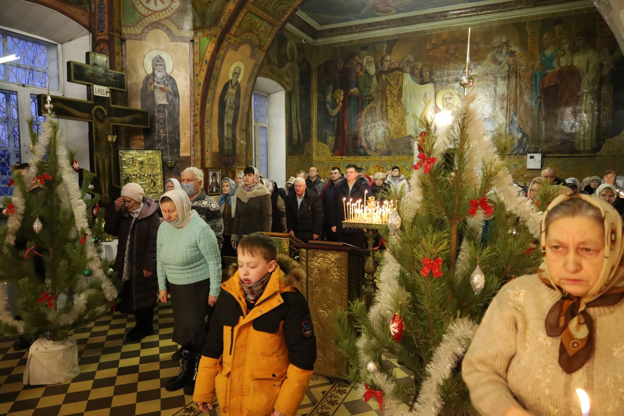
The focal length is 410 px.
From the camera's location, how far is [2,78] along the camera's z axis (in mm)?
6031

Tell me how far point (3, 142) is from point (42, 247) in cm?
348

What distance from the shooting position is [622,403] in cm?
112

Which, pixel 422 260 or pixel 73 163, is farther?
pixel 73 163

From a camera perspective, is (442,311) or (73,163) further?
(73,163)

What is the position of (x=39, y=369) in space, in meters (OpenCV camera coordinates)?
(-2.34, 1.39, 3.50)

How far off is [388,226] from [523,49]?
12.5 m

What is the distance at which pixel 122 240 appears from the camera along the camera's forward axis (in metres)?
4.43

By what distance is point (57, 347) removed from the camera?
11.7 feet

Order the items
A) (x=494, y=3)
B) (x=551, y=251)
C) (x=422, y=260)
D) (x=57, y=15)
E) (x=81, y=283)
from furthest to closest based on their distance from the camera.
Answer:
1. (x=494, y=3)
2. (x=57, y=15)
3. (x=81, y=283)
4. (x=422, y=260)
5. (x=551, y=251)

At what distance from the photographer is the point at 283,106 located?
507 inches

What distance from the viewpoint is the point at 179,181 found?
304 inches

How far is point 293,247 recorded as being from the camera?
3.79m

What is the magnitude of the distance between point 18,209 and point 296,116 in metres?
10.7

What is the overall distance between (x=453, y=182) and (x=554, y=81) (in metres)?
12.4

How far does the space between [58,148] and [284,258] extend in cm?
263

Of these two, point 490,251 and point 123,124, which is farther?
point 123,124

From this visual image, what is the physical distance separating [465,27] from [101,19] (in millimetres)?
10432

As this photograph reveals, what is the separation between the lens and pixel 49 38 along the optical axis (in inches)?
263

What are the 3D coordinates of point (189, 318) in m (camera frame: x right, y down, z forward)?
(-0.99, 0.89, 3.31)

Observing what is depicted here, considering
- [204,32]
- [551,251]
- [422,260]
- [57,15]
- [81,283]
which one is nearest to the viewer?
[551,251]

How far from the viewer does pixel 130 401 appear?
3262 mm

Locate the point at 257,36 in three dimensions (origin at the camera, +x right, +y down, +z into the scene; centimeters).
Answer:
(-115, -359, 853)
